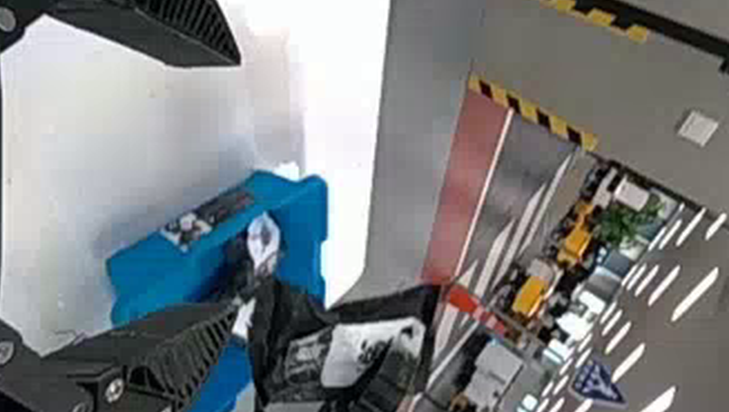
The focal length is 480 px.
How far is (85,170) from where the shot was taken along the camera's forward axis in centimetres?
39.6

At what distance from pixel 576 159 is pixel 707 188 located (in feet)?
19.458

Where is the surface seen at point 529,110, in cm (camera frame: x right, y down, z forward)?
(90.0, -52.4, 254.2)

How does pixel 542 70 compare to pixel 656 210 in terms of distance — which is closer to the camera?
pixel 542 70

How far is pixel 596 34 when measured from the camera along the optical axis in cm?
210.6

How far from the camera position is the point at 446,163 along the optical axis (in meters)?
3.238

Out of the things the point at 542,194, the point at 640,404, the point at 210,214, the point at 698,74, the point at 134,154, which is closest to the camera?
the point at 134,154

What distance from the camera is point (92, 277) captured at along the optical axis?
46.0cm

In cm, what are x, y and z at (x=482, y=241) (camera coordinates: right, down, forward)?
(134.9, 40.3, 541.6)

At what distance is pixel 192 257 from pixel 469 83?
2532 mm

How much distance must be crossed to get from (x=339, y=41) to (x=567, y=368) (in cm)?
970.3

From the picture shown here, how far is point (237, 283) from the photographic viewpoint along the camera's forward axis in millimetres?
558

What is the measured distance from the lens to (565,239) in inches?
399.91

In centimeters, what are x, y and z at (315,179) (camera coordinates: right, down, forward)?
(-5.0, -2.9, 51.4)

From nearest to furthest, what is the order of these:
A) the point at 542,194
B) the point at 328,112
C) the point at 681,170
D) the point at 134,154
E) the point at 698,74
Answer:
the point at 134,154
the point at 328,112
the point at 698,74
the point at 681,170
the point at 542,194

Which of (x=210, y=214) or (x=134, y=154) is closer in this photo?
(x=134, y=154)

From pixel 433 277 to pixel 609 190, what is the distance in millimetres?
7039

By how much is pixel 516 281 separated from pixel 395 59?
8038 millimetres

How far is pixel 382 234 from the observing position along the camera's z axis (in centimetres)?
304.0

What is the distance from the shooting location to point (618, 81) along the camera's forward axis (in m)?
2.142

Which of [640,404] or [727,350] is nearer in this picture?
[727,350]

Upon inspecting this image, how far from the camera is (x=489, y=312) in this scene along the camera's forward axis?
5310 millimetres

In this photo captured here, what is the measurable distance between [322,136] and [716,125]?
2.087m
